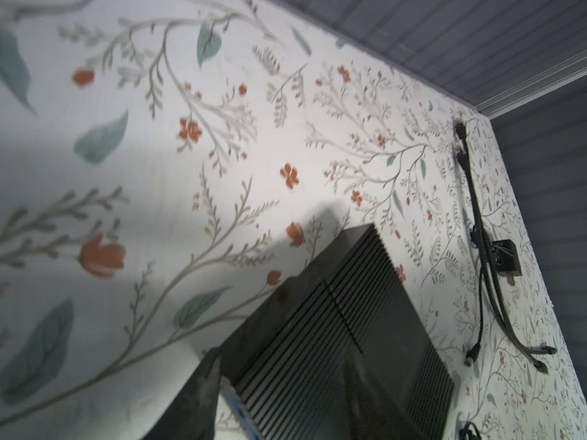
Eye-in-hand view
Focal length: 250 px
The camera depth at pixel (172,145) is 12.8 cm.
In the comparison between pixel (436,278) and pixel (183,245), the closer to the camera is pixel (183,245).
Seen from the camera, pixel (437,238) lies at a depth of 30.5 cm.
Seen from the camera, of pixel (167,133) and pixel (20,215) the further one is pixel (167,133).
